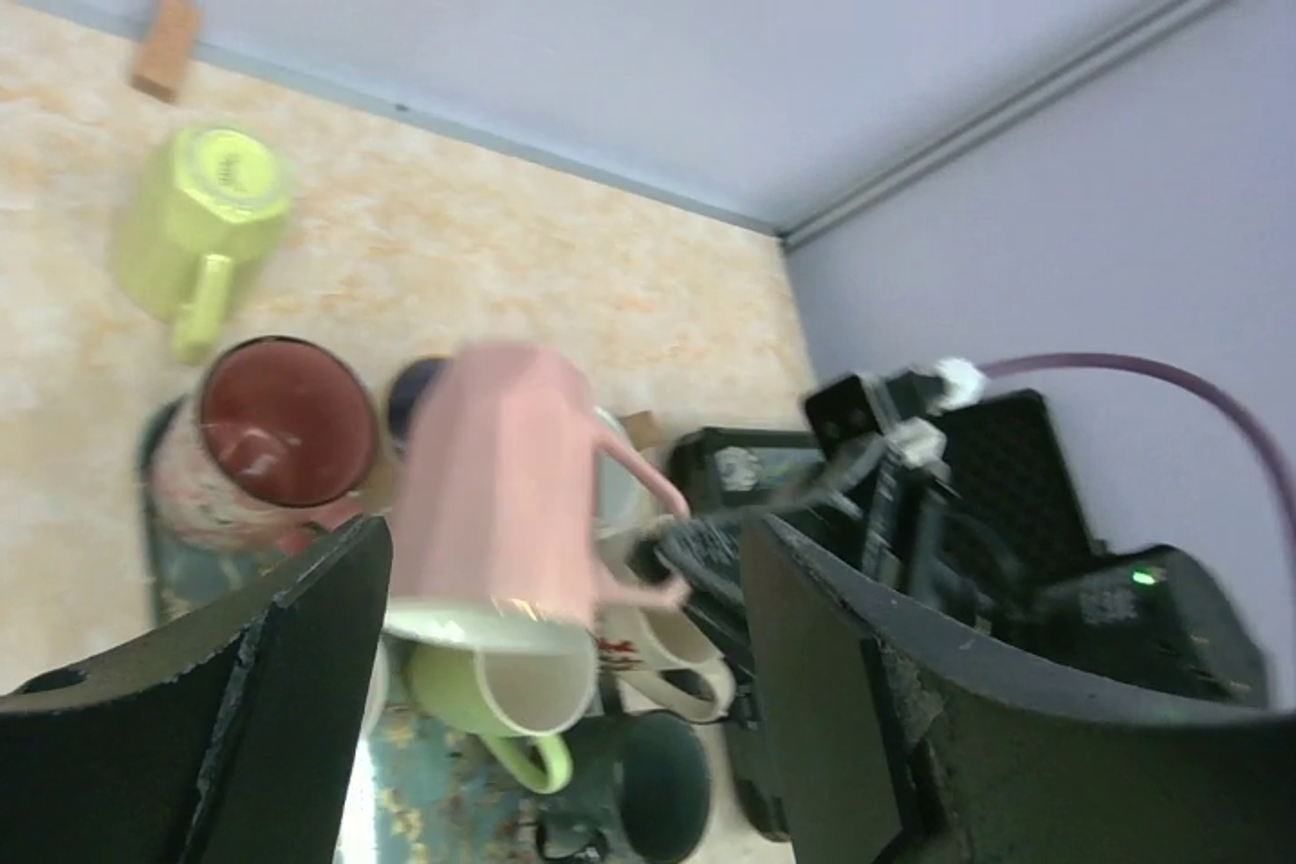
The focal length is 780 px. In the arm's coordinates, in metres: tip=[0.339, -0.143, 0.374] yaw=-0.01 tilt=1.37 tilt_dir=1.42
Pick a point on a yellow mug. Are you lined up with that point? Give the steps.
Yellow mug: at (203, 226)
Going straight down, the gripper lands at: (156, 709)
Offset right in the image: about -0.049 m, ignoring height (the point only appears right of the landing spot because of the viewpoint)
Offset up in the image: about 0.224 m
Image right, in the arm's axes = (cos(yaw), sin(yaw)) = (cos(-0.01), sin(-0.01)) = (1.000, -0.010)
Image up, in the arm's axes = (-sin(yaw), cos(yaw)) = (0.010, 1.000)
Move = offset right * image right + offset up * image up = -0.049 * (1.000, -0.010) + 0.224 * (0.010, 1.000) = (-0.047, 0.224) m
Goal = tip + move = (0.339, -0.143) + (-0.047, 0.224) = (0.292, 0.081) m
Length of the move = sqrt((-0.047)^2 + 0.224^2) = 0.229 m
Lined up (within 0.02 m)? 0.229 >= 0.02, so no
